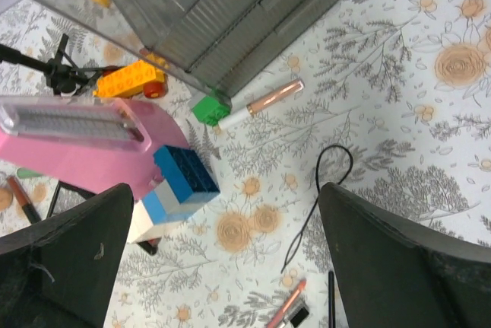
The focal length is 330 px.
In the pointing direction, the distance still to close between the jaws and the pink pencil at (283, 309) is 0.8 cm.
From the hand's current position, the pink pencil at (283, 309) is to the right.
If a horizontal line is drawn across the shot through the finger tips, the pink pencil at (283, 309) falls below it.
